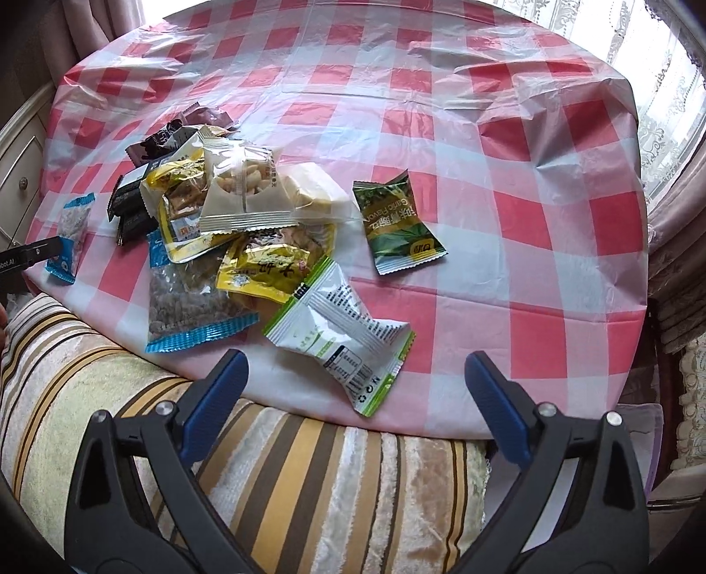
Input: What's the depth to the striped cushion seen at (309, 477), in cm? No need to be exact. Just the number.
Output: 9
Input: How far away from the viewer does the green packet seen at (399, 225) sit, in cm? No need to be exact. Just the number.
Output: 18
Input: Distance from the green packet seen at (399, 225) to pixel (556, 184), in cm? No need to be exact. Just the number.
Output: 19
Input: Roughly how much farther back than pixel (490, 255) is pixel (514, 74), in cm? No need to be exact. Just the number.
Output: 4
